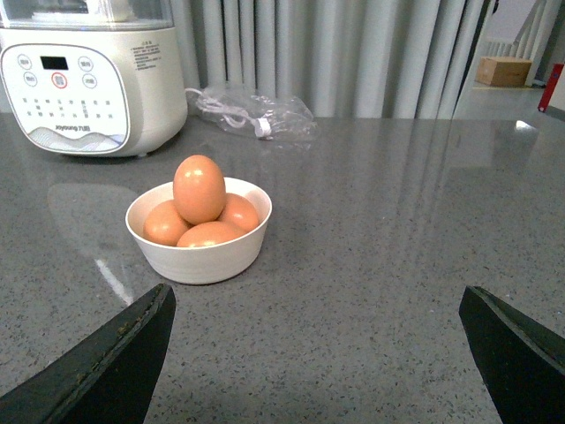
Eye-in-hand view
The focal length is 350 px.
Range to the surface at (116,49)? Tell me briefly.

Looks like 40.9cm.

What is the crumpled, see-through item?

A clear plastic bag

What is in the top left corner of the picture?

It is a white kitchen appliance with a small dark display and round buttons.

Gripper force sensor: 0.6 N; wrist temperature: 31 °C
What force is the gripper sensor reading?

The gripper force sensor reads 0.6 N.

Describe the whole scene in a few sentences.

A white bowl holding several brown eggs sits on a dark grey speckled surface. Behind it are a white appliance and a crumpled clear plastic bag, with pale cabinet panels in the background. Two dark gripper fingers show at the lower edges of the picture.

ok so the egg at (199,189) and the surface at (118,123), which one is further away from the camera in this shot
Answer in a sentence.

That would be the surface at (118,123).

